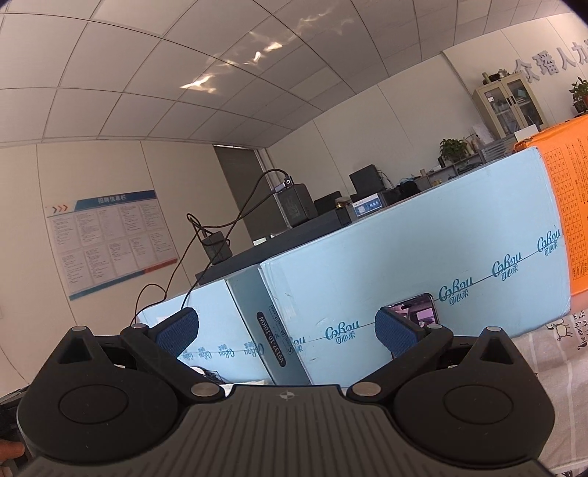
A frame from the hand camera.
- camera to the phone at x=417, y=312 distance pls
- ~0.33 metres.
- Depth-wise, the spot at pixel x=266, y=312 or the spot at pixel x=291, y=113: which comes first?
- The spot at pixel x=266, y=312.
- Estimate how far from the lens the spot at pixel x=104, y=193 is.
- ~2.05 metres.
